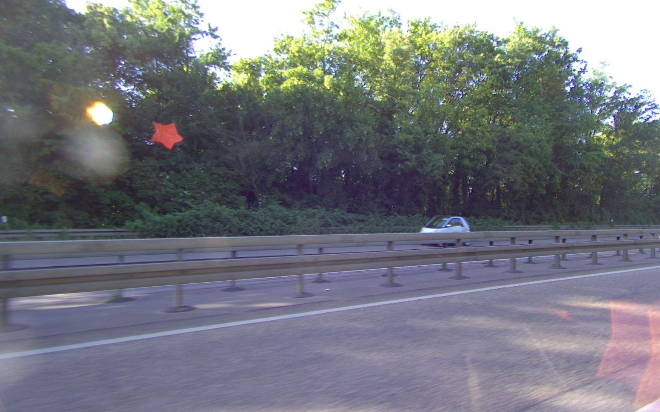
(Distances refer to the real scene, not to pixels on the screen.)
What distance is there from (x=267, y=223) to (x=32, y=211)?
453 inches

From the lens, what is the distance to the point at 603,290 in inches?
268

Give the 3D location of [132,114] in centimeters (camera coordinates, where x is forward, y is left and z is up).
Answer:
(2356, 1223, 543)

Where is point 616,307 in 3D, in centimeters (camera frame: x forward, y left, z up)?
(562, -446, -152)

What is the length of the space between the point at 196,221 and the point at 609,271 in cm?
1630

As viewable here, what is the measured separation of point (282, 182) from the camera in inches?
1004

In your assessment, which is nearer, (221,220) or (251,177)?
(221,220)

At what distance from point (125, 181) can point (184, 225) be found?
677 cm

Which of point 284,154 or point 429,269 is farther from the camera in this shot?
point 284,154

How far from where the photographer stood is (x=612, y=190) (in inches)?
1700

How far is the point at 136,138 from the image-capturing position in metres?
22.9

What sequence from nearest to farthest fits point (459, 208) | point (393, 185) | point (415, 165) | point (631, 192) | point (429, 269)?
point (429, 269)
point (415, 165)
point (393, 185)
point (459, 208)
point (631, 192)

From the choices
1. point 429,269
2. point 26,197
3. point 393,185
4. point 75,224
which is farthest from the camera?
point 393,185

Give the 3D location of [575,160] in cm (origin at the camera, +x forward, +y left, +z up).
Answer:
(3388, -2297, 413)

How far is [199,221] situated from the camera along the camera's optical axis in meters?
18.6

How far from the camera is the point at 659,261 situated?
1075cm

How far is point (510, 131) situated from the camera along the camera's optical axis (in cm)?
3196

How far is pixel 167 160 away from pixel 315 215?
9043mm

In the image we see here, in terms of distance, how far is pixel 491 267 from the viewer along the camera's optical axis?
9.96 metres

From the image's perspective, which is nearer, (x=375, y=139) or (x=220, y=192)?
(x=220, y=192)

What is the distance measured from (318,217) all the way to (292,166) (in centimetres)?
751

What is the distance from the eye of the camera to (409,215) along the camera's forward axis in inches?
1034

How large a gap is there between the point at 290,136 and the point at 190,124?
5888mm
